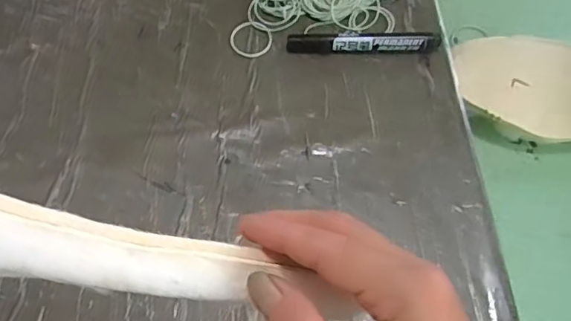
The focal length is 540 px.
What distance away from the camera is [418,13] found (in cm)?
53.8

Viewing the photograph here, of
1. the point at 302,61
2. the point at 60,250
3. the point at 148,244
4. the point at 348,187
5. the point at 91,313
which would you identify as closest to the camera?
the point at 60,250

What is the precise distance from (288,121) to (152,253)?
11.01 inches

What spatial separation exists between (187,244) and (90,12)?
39.8cm

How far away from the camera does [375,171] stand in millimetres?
460

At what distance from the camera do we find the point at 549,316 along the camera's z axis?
459 millimetres

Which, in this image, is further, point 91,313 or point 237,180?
point 237,180

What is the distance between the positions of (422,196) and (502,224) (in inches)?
4.05

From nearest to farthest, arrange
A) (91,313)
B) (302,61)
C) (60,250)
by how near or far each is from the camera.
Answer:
(60,250), (91,313), (302,61)

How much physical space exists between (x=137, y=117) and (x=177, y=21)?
0.381 feet

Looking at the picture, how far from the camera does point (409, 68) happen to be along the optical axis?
503 mm

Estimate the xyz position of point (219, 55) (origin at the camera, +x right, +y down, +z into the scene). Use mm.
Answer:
(-63, -101, 517)

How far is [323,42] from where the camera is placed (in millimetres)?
510

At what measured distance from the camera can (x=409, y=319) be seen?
0.20m

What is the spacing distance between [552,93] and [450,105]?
11.6 centimetres

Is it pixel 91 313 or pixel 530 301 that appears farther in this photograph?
pixel 530 301

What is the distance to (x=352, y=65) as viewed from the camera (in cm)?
50.8

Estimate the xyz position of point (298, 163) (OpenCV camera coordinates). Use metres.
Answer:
(0.011, 0.002, 0.464)

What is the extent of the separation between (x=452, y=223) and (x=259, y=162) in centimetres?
16.7

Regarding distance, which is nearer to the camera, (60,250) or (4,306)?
(60,250)

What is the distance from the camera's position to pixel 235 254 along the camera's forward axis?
23.5 cm

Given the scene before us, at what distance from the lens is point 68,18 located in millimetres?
539

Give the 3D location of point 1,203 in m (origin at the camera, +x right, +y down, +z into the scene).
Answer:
(-0.096, 0.015, 0.182)
